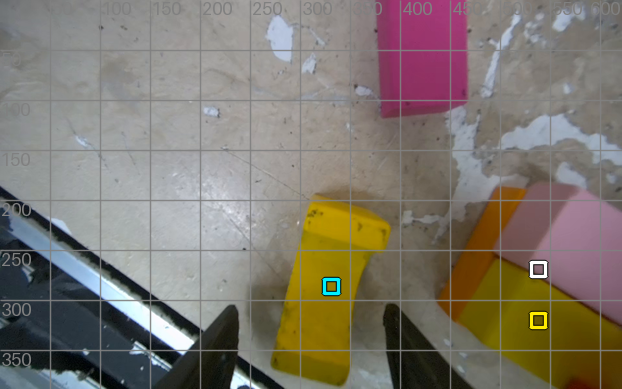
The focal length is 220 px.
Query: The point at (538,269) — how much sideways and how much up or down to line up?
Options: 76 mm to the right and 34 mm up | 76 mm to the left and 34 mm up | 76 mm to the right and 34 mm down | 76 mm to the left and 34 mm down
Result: 76 mm to the right and 34 mm up
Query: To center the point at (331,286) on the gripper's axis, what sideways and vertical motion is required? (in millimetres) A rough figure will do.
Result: 9 mm to the right and 20 mm up
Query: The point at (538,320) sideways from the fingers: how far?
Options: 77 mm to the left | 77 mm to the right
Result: 77 mm to the right
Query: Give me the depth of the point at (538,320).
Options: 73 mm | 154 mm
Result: 73 mm
